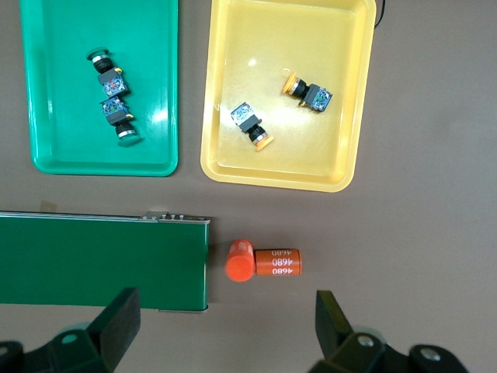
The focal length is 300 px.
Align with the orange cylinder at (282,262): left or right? right
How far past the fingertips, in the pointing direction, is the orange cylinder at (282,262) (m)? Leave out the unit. 0.346
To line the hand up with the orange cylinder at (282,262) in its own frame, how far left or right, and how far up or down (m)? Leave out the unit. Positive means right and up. (0.069, -0.110)
